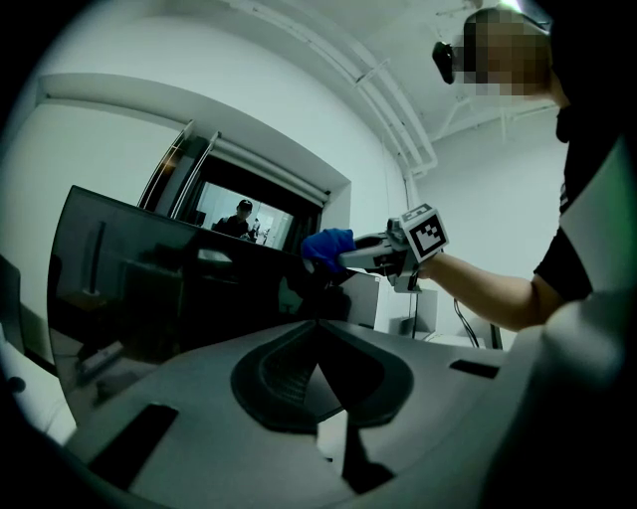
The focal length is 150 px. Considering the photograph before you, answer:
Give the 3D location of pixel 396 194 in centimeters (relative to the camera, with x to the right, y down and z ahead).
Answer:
(80.4, -56.3, 135.0)

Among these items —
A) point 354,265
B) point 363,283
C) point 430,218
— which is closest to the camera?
point 430,218

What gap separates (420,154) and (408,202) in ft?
2.601

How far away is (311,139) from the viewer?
0.654 meters

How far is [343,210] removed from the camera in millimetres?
799

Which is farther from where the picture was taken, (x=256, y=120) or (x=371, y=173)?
(x=371, y=173)

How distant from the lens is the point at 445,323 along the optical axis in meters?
1.243

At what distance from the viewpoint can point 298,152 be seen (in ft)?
2.110

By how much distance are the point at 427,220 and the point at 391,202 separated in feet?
3.899

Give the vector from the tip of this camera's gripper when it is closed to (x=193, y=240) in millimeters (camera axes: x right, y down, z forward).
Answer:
(-154, -66, 40)

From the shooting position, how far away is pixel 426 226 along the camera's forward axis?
19.4 cm

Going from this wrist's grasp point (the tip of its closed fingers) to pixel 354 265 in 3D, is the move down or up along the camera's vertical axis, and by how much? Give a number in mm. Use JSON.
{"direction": "up", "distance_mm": 26}

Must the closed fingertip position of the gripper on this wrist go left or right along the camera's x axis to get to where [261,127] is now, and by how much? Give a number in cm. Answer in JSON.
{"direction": "left", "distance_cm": 24.1}

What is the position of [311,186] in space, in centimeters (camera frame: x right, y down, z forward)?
(-3.1, -37.6, 84.0)

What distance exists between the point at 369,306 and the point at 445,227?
1826 millimetres

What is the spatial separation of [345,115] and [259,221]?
3.674 feet

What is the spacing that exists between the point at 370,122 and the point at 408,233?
1751 millimetres

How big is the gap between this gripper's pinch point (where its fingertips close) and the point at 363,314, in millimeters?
270

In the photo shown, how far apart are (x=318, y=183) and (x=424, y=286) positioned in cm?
153.8

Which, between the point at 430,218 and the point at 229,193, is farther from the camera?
the point at 229,193

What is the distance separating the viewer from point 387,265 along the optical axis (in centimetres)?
24.9

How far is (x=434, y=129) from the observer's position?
129.8 centimetres

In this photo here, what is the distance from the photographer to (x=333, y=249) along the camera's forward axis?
0.873ft

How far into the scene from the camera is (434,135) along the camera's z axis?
1300 millimetres

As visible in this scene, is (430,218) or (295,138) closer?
(430,218)

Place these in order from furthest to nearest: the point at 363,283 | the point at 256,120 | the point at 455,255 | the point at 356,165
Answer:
the point at 455,255 > the point at 356,165 > the point at 256,120 > the point at 363,283

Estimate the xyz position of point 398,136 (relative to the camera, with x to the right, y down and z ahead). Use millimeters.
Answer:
(926, -1283, 1323)
